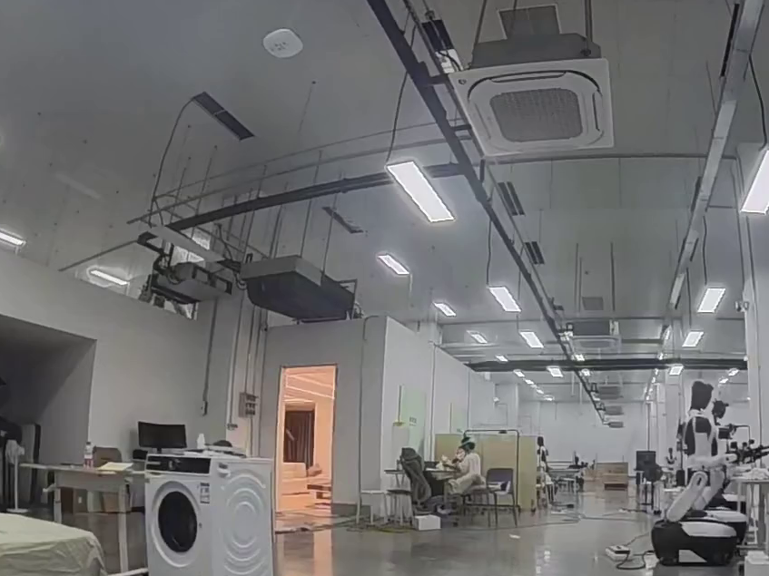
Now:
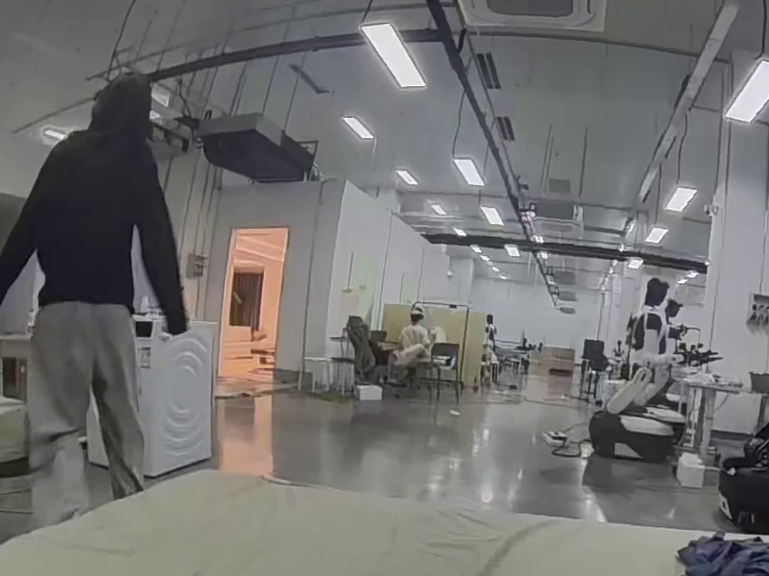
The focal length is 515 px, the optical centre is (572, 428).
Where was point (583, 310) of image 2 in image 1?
[630, 423]
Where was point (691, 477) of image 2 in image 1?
[759, 574]
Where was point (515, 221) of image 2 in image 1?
[554, 343]
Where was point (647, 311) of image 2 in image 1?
[695, 415]
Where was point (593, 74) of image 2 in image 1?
[610, 190]
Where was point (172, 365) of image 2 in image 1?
[231, 500]
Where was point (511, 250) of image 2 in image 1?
[554, 371]
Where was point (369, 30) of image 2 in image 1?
[394, 168]
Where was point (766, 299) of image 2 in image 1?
out of view
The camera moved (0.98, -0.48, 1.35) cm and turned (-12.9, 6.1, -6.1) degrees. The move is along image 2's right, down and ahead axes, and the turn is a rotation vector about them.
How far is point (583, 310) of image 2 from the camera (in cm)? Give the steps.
Match in image 1: (630, 423)
Lens distortion: small
Without the rotation = (630, 423) rotated by (12.9, -6.1, 6.1) degrees = (582, 309)
Shift in x = 582 - 583 = -1 px, too small to triangulate
Depth by eye ≈ 797.4 cm
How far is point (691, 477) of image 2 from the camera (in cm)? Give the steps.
Match in image 1: (759, 574)
Lens distortion: too large to triangulate
Depth by eye ≈ 375.0 cm
